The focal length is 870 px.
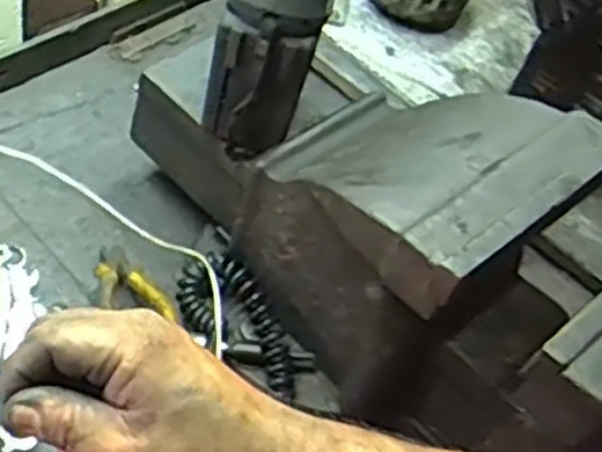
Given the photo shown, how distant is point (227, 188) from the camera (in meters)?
0.782

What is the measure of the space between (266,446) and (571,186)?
0.325m

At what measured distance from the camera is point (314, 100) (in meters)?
1.082

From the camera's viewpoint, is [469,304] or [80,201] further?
[80,201]

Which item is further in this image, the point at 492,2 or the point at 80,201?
the point at 492,2

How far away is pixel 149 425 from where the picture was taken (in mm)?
367

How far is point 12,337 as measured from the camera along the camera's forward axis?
742 mm

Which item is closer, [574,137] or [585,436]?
[585,436]

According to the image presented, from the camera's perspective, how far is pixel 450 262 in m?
0.562

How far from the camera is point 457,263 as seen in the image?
1.843ft

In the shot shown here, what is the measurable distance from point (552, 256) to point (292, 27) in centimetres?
44.2

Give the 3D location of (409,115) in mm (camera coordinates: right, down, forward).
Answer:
(80, -87, 714)

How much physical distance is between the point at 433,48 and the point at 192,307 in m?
0.510

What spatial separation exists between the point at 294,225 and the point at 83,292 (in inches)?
9.42

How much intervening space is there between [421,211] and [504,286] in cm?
14.8

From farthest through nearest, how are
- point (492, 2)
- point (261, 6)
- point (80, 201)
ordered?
point (492, 2)
point (80, 201)
point (261, 6)

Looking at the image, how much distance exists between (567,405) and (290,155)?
26.6 cm

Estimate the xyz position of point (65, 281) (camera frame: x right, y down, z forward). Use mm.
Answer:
(-224, 53, 804)

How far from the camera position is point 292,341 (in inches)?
29.81

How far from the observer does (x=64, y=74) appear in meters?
0.953

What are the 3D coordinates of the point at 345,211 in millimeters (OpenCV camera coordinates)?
(27, -10, 609)

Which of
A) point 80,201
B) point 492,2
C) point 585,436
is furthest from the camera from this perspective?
point 492,2

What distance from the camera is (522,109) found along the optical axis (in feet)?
2.267
